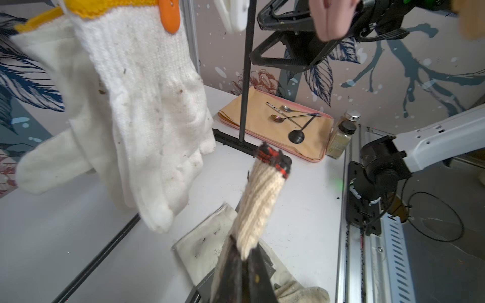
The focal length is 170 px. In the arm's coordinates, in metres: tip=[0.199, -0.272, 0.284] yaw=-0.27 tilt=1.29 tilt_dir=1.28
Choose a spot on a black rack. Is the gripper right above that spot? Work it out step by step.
Black rack: at (228, 140)
Going straight down, the gripper lands at: (241, 244)
Gap right in the picture ≈ -0.026 m
Gap up in the picture ≈ 0.367 m
Picture right, in the arm's axes = (cos(yaw), sin(yaw)) = (cos(-0.27), sin(-0.27)) = (0.964, -0.267)
Picture up, in the arm's axes = (-sin(yaw), cos(yaw)) = (0.267, 0.964)
Move = gap right * picture right + gap up * picture up = -0.026 * (0.964, -0.267) + 0.367 * (0.267, 0.964) = (0.073, 0.361) m
New position = tip + move = (0.199, -0.272) + (0.073, 0.361) = (0.272, 0.089) m
Length of the move = sqrt(0.073^2 + 0.361^2) = 0.368 m
Lined up (within 0.02 m)? 0.368 >= 0.02, so no
